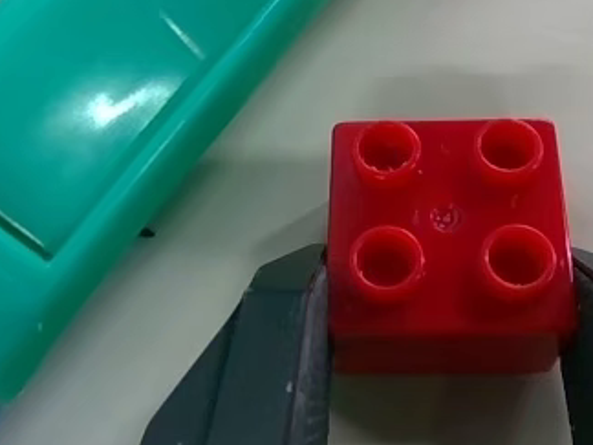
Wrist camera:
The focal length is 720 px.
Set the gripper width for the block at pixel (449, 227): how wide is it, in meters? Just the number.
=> 0.029
